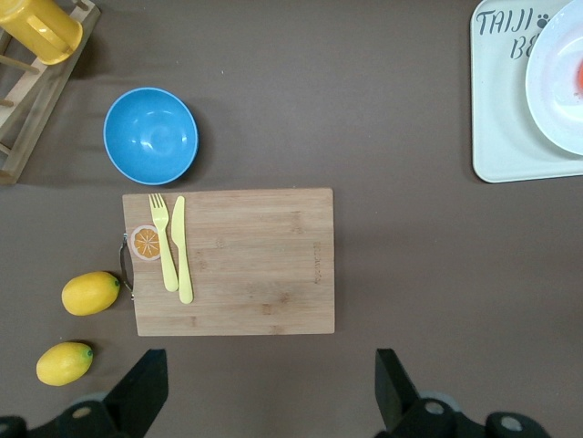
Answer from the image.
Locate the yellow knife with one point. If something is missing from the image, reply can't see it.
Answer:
(182, 248)
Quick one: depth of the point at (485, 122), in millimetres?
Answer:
roughly 530 mm
